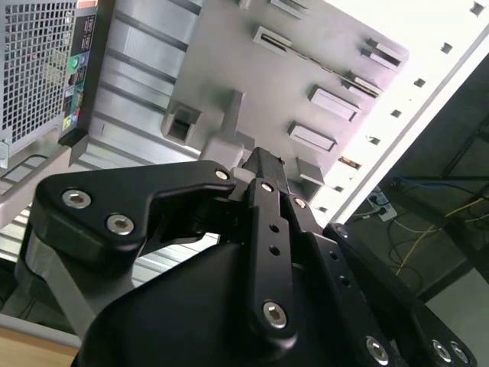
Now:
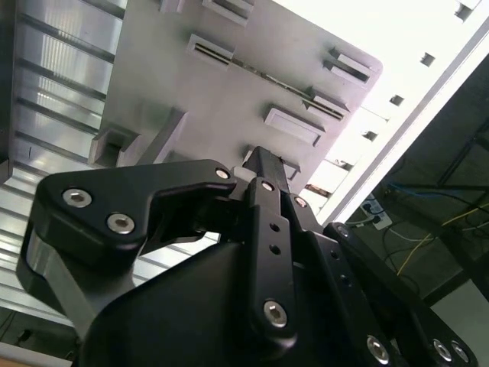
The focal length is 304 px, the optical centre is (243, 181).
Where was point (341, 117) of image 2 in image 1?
[376, 95]
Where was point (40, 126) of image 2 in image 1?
[115, 106]
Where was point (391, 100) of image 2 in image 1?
[415, 83]
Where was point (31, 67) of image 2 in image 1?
[114, 55]
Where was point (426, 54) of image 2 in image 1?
[445, 44]
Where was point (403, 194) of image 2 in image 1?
[408, 186]
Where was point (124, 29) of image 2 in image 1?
[198, 23]
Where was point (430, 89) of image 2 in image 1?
[448, 73]
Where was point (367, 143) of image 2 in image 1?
[394, 120]
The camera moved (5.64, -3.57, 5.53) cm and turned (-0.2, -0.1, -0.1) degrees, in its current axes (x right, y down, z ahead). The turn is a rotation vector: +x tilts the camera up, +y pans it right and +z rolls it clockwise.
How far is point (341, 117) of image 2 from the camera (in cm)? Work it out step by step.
Match in image 1: (376, 95)
Lens distortion: small
Corrected for the turn = (376, 95) rotated by (0.2, 0.1, 0.1) degrees = (377, 94)
Disparity in x = 377 - 341 = 36 px
Pixels from centre = 377 - 243 = 134 px
Depth = (focal length * move right - pixels from centre * move ahead) / disparity = (304 * 5.64 - 134 * 5.53) / 36 = (1714.56 - 741.02) / 36 = 973.54 / 36 = 27.0 cm
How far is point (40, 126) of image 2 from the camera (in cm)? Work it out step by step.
Match in image 1: (115, 106)
Lens distortion: small
Corrected for the turn = (115, 106) rotated by (0.2, 0.1, 0.1) degrees = (116, 105)
Disparity in x = 116 - 40 = 76 px
Pixels from centre = 116 - 243 = -127 px
Depth = (focal length * move right - pixels from centre * move ahead) / disparity = (304 * 5.64 - (-127) * 5.53) / 76 = (1714.56 - (-702.31)) / 76 = 2416.87 / 76 = 31.8 cm
